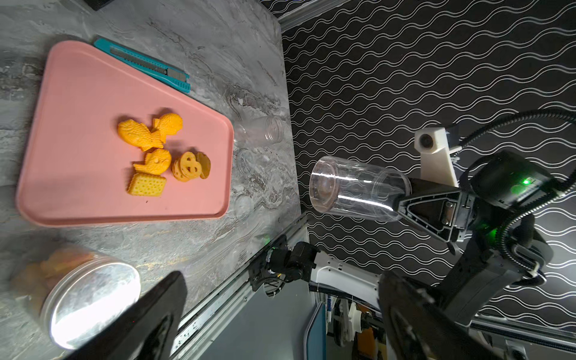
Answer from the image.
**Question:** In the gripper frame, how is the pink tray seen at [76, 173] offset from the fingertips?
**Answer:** Left: 26.2 cm, down: 3.0 cm, forward: 16.4 cm

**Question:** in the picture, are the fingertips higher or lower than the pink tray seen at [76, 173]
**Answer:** Lower

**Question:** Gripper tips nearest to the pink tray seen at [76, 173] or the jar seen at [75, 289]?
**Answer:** The jar

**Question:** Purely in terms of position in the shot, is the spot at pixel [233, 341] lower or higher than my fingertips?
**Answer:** Lower

